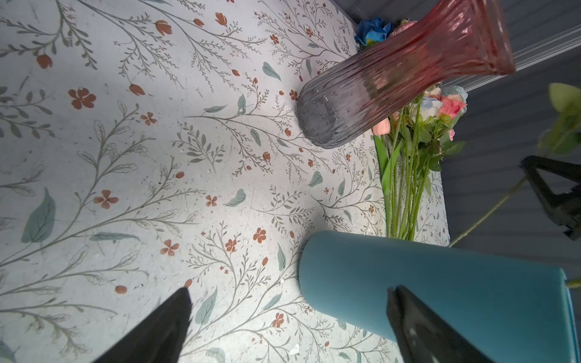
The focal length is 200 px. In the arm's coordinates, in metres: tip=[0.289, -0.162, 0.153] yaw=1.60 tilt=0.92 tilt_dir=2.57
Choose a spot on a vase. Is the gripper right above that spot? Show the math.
Vase: at (457, 43)
Where the gripper would land: (205, 266)
Offset right in the image ≈ 0.130 m
Offset up in the image ≈ 0.169 m
Image right, in the arm's axes = (cos(yaw), sin(yaw)) = (cos(1.60), sin(1.60)) = (-0.029, 1.000)
Image up, in the arm's axes = (-sin(yaw), cos(yaw)) = (-1.000, -0.029)
Move = offset right · image right + offset up · image up = 0.130 · (-0.029, 1.000) + 0.169 · (-1.000, -0.029) = (-0.173, 0.125) m
Target = tip + move = (0.289, -0.162) + (-0.173, 0.125) = (0.116, -0.037) m
Distance to move = √((-0.173)² + 0.125²) = 0.213 m
Lined up (within 0.02 m)? 0.213 ≥ 0.02, so no
